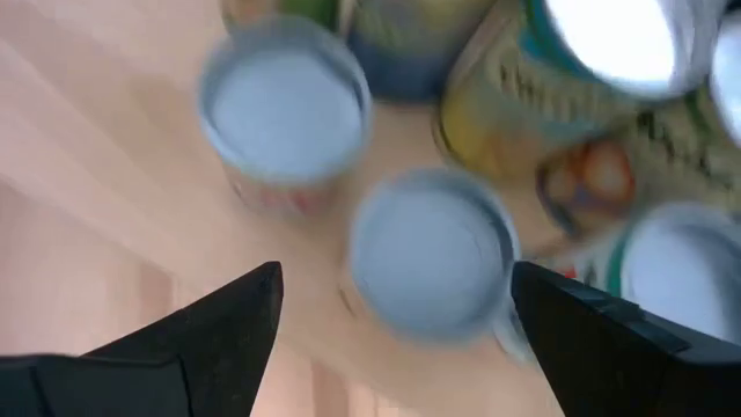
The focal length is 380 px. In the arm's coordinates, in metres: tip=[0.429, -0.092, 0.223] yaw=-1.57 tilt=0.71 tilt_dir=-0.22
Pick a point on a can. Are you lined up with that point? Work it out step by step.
Can: pixel (284, 94)
Where the gripper would land if lowered straight down: (388, 283)
Error right in the image ≈ -0.039 m
Error up in the image ≈ 0.071 m
Image right, in the arm's axes = (cos(yaw), sin(yaw)) = (cos(-1.57), sin(-1.57)) = (0.001, -1.000)
Image up, in the arm's axes = (-sin(yaw), cos(yaw)) = (1.000, 0.001)
Move = error right × image right + error up × image up = -0.039 × (0.001, -1.000) + 0.071 × (1.000, 0.001) = (0.071, 0.039) m
New position = tip + move = (0.429, -0.092) + (0.071, 0.039) = (0.500, -0.053) m
Distance to move = √(0.071² + 0.039²) = 0.081 m
Lined up (within 0.02 m)? 0.081 ≥ 0.02, so no
